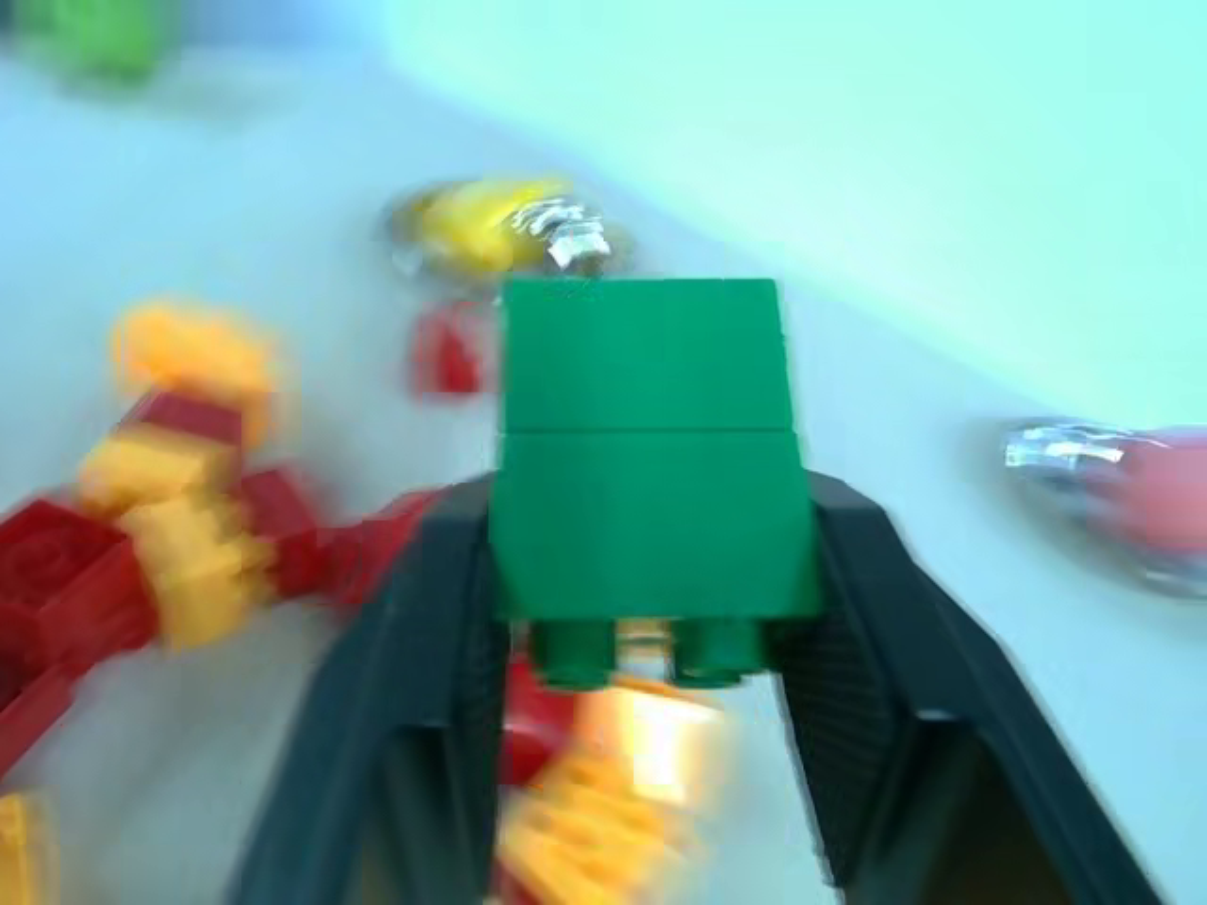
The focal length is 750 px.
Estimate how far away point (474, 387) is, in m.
0.316
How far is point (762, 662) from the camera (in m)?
0.076
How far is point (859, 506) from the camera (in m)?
0.079
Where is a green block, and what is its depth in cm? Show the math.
Position in the image: (600, 353)
Opposite edges: (504, 356), (785, 354)
Size in the image = √((785 - 504)² + (356 - 354)²) = 281 px
Physical size ≈ 3.1 cm
Distance from the camera = focal length × physical size / size in the image = 750 × 3.1 / 281 = 8.3 cm
